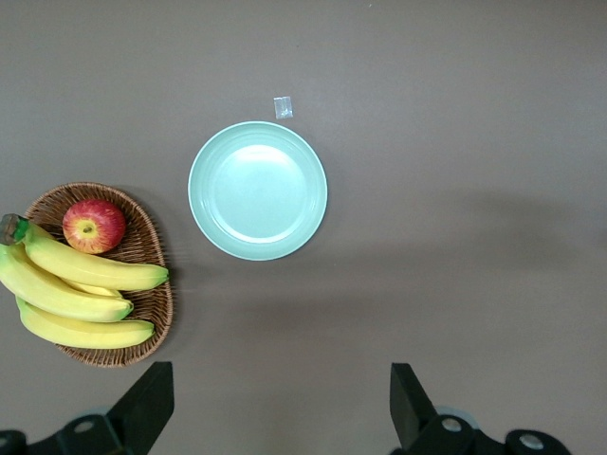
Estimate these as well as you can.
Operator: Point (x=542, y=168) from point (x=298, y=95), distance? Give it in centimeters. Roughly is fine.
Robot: Looks like 38 centimetres.
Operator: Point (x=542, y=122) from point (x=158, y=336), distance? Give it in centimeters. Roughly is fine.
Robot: Looks like 64 centimetres.
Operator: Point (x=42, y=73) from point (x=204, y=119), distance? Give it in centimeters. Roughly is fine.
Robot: Looks like 24 centimetres.
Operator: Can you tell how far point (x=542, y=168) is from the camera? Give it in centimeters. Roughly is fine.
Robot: It's about 54 centimetres away.
